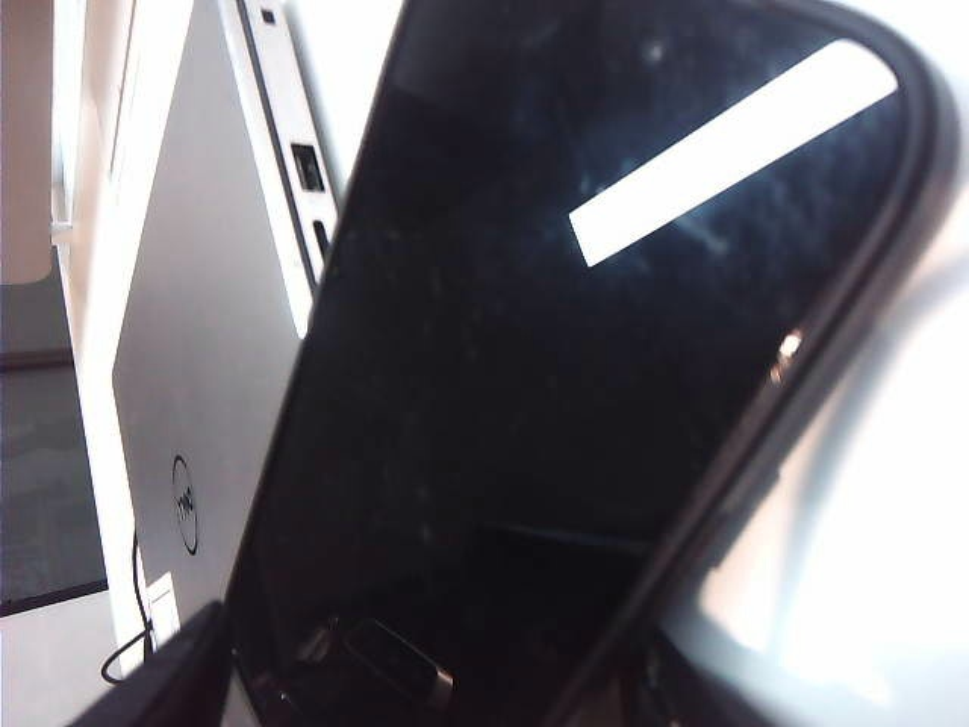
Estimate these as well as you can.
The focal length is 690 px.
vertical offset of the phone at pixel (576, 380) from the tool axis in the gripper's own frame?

Up 1.3 in

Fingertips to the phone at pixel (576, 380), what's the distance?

Approx. 1.6 in

